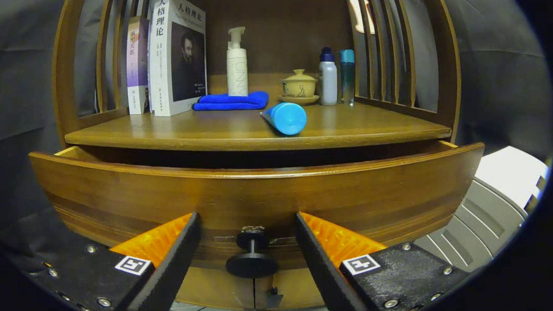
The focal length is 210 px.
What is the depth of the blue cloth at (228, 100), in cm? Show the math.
Actual size ≈ 13.7 cm
Edge pixels: (197, 101), (268, 99)
Size in the image = √((268 - 197)² + (101 - 99)²) = 71 px
Depth = focal length · actual size / size in the image = 210 · 13.7 / 71 = 40.5 cm
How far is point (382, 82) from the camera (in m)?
0.354
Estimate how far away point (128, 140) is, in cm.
20.7
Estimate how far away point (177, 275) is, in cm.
7.8
